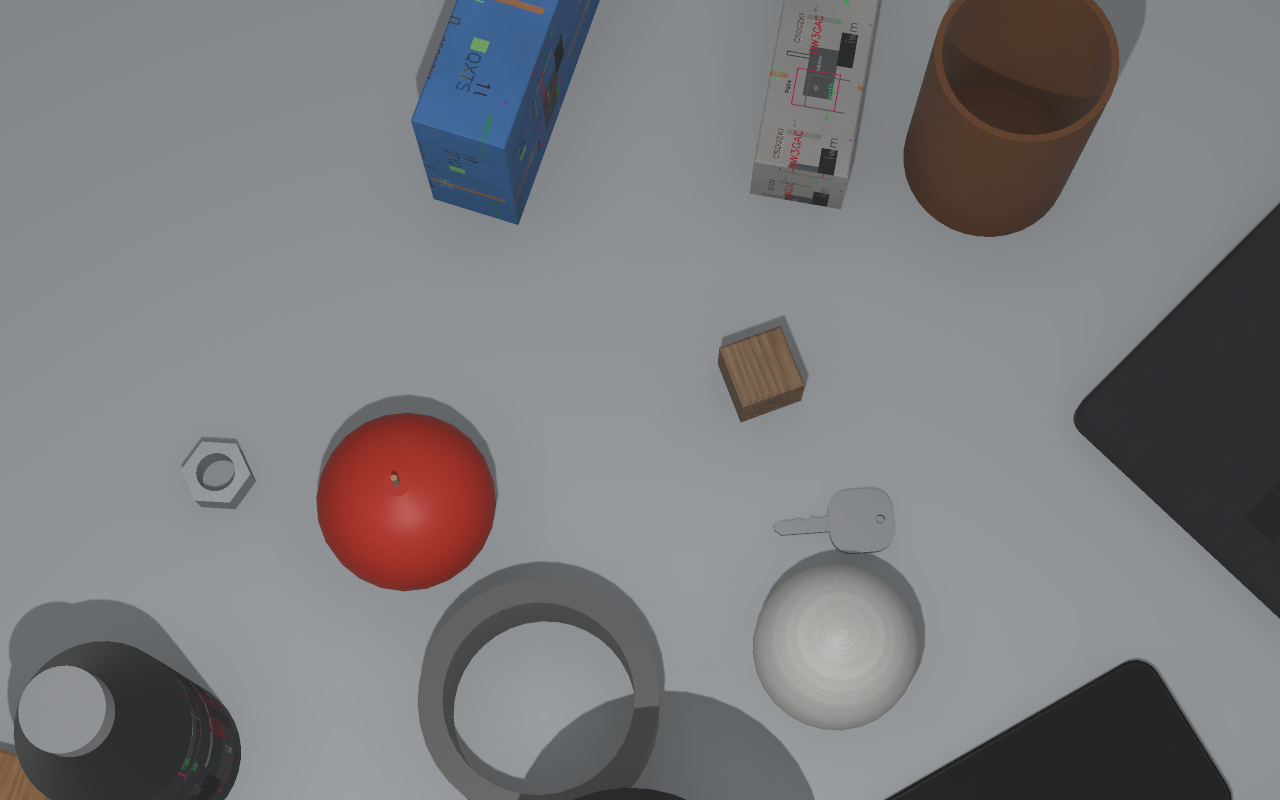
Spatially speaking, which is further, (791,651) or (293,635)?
(293,635)

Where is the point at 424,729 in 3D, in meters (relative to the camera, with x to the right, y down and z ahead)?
(-0.085, 0.130, 0.845)

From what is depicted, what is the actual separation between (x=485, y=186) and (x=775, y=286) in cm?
13.5

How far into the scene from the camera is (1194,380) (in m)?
0.917

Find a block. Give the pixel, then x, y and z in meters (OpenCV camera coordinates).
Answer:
(760, 373), at (0.051, -0.011, 0.903)

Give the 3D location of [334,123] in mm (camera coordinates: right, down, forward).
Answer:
(-137, -124, 963)

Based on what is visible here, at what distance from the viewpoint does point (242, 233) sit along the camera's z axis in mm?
950

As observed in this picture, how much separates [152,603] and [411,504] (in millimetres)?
137

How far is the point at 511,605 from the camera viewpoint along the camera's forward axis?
85.8cm

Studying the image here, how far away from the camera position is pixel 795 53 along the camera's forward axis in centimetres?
92.7

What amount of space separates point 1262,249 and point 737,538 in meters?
0.261

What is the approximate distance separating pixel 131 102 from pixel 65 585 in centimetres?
22.0

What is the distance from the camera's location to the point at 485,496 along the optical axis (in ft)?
2.852

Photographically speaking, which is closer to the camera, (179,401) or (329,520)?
(329,520)

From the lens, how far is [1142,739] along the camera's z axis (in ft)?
2.892

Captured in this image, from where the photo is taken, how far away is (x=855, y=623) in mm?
837

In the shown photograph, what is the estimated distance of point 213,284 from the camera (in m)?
0.944

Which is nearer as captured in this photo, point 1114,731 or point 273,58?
point 1114,731
